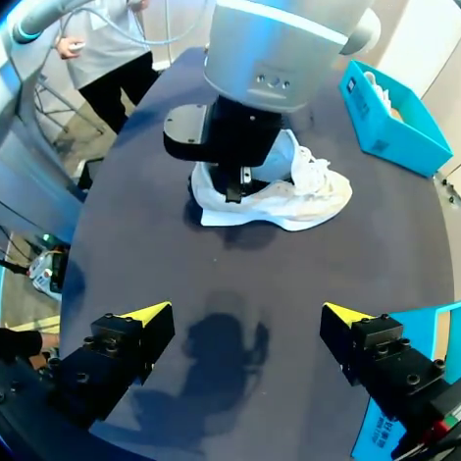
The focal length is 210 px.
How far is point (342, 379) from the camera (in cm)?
27.9
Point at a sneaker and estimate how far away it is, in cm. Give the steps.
Position in the image: (300, 203)
Opposite edges: (202, 215), (328, 167)
Span in pixels = √((328 - 202)² + (215 - 167)²) = 135 px
True span ≈ 22.3 cm
Distance = focal length × true span / span in pixels = 210 × 22.3 / 135 = 34.7 cm
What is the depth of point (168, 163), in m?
0.396
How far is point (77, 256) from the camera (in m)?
0.310
